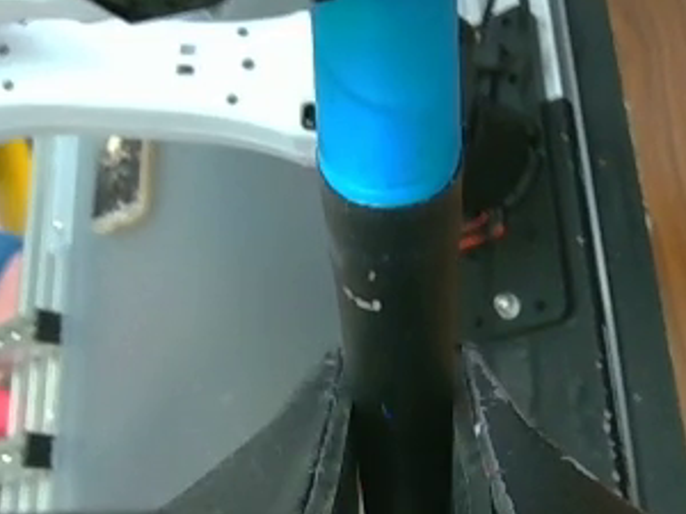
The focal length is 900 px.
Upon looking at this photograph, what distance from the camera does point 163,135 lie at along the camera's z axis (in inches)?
17.09

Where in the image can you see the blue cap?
(383, 30)

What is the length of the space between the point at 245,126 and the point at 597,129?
0.669ft

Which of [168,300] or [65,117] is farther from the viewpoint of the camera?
[168,300]

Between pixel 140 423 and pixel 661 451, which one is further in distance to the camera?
pixel 140 423

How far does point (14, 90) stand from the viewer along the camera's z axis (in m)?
0.42

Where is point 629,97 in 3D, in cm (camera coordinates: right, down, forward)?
(15.7, -8.8, 48.1)

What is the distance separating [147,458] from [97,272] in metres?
0.19

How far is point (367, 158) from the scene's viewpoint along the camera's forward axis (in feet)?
0.29

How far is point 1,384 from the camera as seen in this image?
2.849ft

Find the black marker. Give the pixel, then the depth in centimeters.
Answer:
(399, 286), 9.8 centimeters

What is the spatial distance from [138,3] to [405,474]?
0.22 metres

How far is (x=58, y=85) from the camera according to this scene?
422mm

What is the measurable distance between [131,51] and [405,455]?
0.34 m

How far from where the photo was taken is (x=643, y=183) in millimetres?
462

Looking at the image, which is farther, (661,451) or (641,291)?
(641,291)

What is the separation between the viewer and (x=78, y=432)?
0.76 meters

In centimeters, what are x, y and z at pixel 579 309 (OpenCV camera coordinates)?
(12.5, 2.8, 46.5)

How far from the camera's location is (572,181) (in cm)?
48.7
